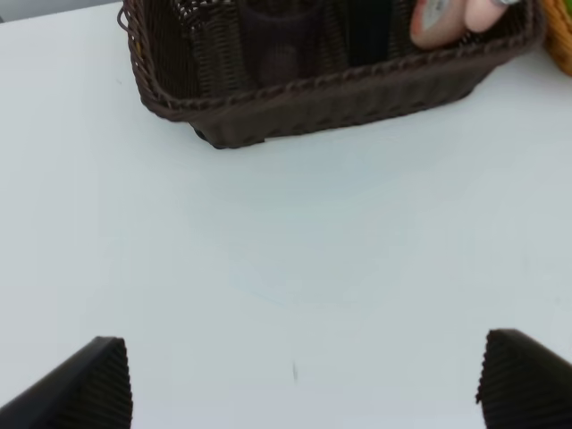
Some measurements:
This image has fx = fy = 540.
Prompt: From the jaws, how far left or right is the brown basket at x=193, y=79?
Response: The off-center distance of the brown basket at x=193, y=79 from the gripper centerline is 0.086 m left.

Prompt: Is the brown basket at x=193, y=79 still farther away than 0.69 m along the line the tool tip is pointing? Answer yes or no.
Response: no

